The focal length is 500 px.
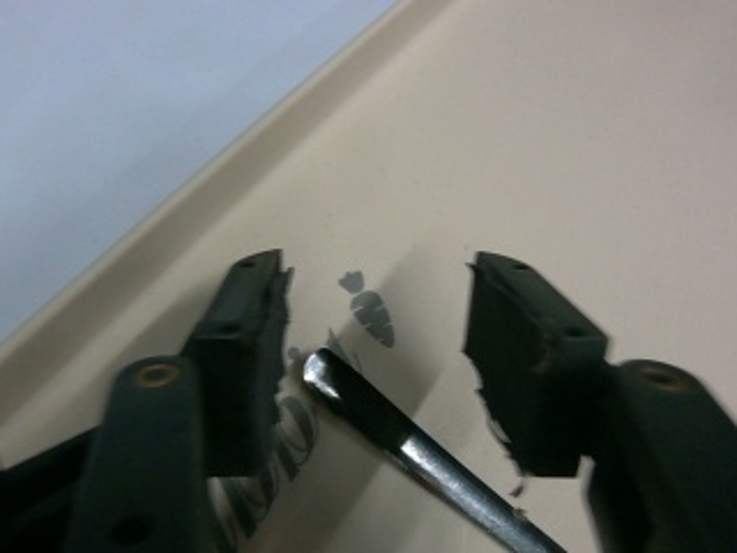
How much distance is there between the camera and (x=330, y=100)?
0.135 metres

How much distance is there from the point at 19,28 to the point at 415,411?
0.140m

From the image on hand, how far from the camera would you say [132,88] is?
12.7cm

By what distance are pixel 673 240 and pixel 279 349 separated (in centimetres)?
13.1

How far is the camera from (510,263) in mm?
94

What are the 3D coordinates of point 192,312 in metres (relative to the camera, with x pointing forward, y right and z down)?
(0.108, -0.039, 0.008)

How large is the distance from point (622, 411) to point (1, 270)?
118 mm

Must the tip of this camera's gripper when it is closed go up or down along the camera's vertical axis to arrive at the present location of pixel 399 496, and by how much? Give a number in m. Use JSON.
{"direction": "down", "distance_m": 0.039}

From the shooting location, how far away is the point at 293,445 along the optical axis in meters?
0.104

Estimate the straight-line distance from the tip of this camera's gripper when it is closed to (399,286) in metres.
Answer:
0.014

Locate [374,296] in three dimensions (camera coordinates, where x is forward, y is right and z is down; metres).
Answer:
(0.123, 0.001, 0.005)

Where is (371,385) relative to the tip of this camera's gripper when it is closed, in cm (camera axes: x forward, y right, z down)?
(-0.1, 0.0, 1.7)

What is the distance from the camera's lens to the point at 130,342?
10.1cm

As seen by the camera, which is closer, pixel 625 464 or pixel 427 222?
pixel 625 464

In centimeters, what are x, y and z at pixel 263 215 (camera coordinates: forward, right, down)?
(12.2, -2.6, -1.5)

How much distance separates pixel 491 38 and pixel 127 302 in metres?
0.142

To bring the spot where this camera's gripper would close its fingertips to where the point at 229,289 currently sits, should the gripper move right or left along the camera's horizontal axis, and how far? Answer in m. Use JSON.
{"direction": "left", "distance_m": 0.025}

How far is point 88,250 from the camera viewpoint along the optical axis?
10.9 centimetres

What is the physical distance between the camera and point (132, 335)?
102mm

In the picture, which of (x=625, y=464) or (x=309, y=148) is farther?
(x=309, y=148)

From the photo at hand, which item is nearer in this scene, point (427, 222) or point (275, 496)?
point (275, 496)

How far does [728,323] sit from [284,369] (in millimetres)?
131

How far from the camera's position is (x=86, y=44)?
5.02 inches

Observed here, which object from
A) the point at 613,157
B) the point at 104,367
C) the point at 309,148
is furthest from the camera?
the point at 613,157

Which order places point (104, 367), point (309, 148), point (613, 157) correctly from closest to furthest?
point (104, 367), point (309, 148), point (613, 157)

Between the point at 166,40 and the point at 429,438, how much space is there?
0.413 feet

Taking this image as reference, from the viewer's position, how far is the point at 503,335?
86 mm
